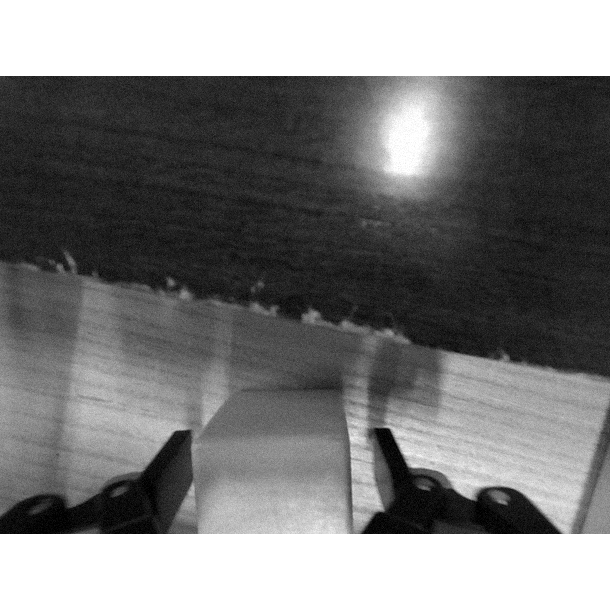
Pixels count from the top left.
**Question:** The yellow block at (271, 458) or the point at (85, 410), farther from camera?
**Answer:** The point at (85, 410)

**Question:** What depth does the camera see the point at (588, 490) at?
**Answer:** ~15.9 cm

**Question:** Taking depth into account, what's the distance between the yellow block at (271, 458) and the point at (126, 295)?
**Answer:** ~10.0 cm

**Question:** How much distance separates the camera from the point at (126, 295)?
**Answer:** ~16.3 cm

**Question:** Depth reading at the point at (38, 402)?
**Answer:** ~16.7 cm

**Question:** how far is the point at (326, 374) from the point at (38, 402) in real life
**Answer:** ~13.2 cm

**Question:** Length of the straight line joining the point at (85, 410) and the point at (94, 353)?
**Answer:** ~2.7 cm

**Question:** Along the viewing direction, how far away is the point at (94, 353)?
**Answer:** ~16.5 cm

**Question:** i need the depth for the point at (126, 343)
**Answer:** ~16.4 cm

